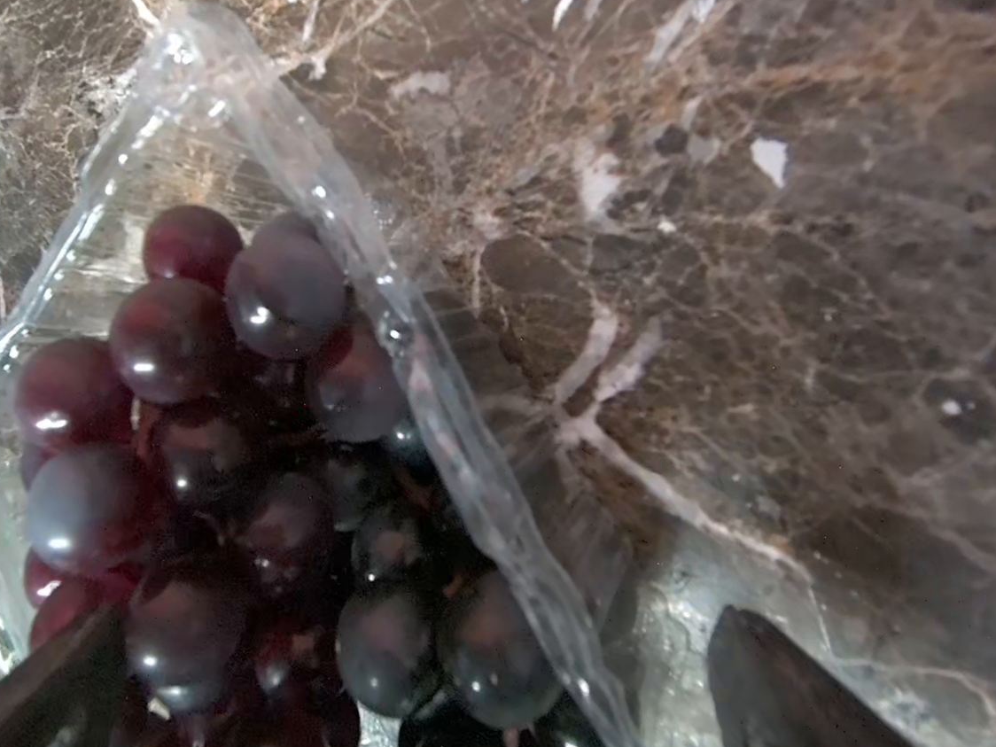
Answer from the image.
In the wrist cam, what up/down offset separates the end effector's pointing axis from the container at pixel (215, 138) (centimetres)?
up by 4.9
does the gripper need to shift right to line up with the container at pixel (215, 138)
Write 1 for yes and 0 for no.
0
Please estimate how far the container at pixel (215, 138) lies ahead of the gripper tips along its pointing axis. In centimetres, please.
11.5
